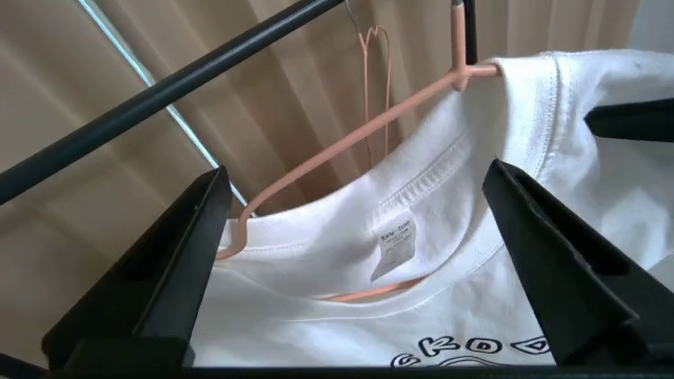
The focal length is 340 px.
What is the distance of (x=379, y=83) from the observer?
27.25 inches

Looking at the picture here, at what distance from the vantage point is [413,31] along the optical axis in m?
0.649

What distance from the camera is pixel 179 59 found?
19.28 inches

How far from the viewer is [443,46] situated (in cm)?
69.4

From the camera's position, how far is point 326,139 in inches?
27.94

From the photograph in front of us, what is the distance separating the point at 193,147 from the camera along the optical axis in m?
0.562

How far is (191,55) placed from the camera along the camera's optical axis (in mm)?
495

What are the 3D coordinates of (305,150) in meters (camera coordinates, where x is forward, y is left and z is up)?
(0.699, 0.058, 0.081)

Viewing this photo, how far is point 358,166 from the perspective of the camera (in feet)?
2.622

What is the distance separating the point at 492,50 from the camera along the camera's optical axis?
75.7 cm
